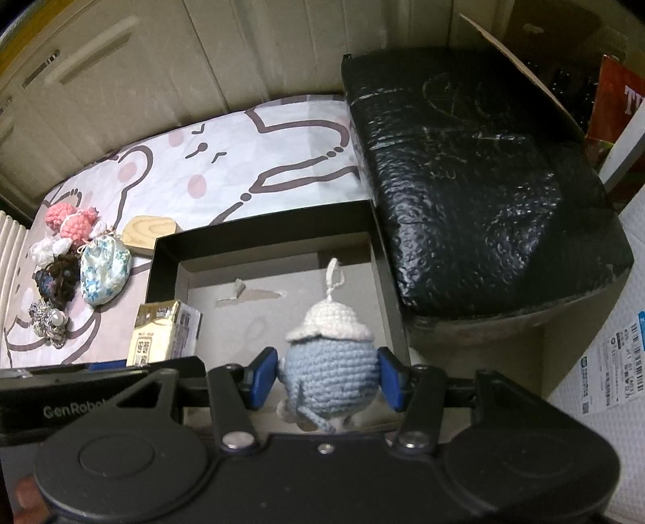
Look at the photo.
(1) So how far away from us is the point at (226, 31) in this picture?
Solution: About 26.9 centimetres.
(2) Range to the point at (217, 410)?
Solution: About 6.5 centimetres.
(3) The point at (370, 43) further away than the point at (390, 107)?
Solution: Yes.
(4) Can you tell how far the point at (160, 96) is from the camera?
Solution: About 34.1 centimetres.
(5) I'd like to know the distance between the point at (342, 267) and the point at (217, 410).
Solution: About 21.9 centimetres.
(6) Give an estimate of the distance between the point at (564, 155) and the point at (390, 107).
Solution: About 17.9 centimetres.
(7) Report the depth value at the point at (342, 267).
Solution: About 27.6 centimetres.
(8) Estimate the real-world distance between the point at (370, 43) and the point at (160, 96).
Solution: About 31.3 centimetres.
